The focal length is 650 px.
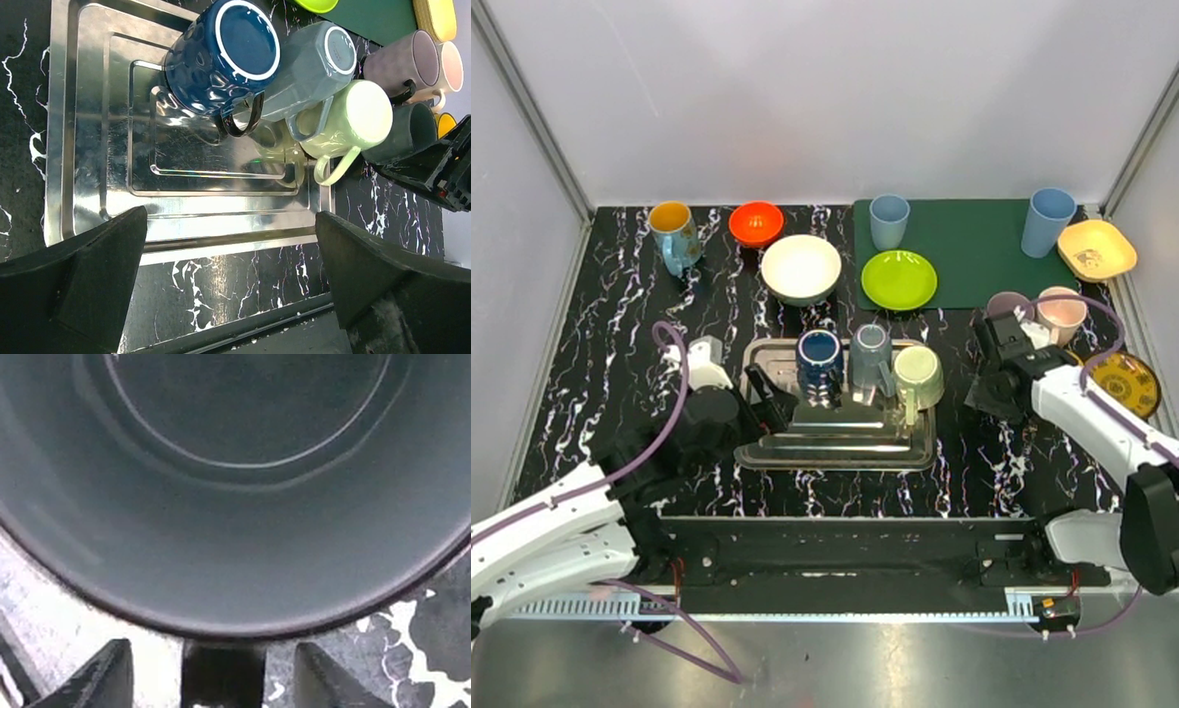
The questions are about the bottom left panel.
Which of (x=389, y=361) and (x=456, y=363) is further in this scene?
(x=389, y=361)

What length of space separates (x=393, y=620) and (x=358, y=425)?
76mm

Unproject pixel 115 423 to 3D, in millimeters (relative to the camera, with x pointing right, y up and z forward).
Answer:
(-26, 23, 143)

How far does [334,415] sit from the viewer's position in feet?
0.498

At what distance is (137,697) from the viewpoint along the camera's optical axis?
0.212 meters

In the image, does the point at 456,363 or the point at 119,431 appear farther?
the point at 119,431

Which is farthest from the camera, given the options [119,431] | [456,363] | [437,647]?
[437,647]

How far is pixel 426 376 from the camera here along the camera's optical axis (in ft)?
0.428

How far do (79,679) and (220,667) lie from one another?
0.031 m

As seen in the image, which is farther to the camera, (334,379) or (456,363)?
(334,379)

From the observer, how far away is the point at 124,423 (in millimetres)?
146

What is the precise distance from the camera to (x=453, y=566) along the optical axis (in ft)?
0.630

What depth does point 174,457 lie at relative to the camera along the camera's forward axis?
14.7 centimetres

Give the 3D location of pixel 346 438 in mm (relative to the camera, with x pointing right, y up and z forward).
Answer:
(24, 20, 145)

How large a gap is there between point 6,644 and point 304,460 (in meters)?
0.120

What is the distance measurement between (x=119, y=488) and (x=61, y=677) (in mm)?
105

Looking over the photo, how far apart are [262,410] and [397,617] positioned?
0.082m

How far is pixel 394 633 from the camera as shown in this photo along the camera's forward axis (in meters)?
0.200

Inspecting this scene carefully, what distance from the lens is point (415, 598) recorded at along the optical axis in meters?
0.195

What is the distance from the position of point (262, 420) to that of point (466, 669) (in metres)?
0.109

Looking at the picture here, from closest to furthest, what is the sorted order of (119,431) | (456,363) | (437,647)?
(456,363) < (119,431) < (437,647)

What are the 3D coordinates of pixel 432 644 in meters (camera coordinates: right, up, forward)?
(0.061, -0.036, 0.201)

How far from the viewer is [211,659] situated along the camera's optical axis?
0.134 meters
